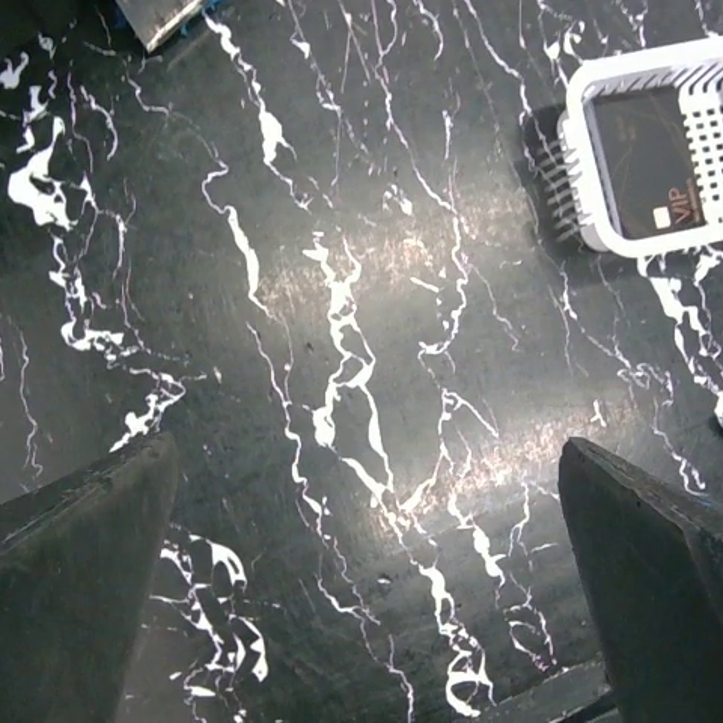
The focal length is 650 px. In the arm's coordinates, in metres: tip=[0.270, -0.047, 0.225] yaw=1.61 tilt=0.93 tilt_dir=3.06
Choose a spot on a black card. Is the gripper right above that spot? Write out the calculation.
Black card: at (636, 124)
Where the gripper would land: (304, 415)
Gap right in the image ≈ 0.187 m
Gap up in the image ≈ 0.167 m
Image right, in the arm's axes = (cos(yaw), sin(yaw)) = (cos(1.61), sin(1.61)) = (-0.039, 0.999)
Image up, in the arm's axes = (-sin(yaw), cos(yaw)) = (-0.999, -0.039)
Move = gap right × image right + gap up × image up = 0.187 × (-0.039, 0.999) + 0.167 × (-0.999, -0.039) = (-0.174, 0.180) m
Goal = tip + move = (0.270, -0.047) + (-0.174, 0.180) = (0.096, 0.133) m
Distance to move = √((-0.174)² + 0.180²) = 0.250 m
Lined up (within 0.02 m)? 0.250 ≥ 0.02, so no
